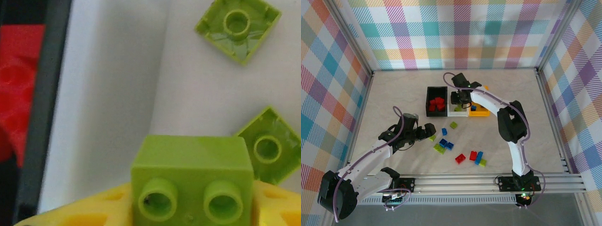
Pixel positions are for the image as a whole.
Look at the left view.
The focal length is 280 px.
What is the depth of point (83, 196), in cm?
10.8
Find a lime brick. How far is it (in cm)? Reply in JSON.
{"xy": [192, 182], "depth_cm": 7.2}
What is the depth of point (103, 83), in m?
0.108
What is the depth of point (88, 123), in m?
0.102
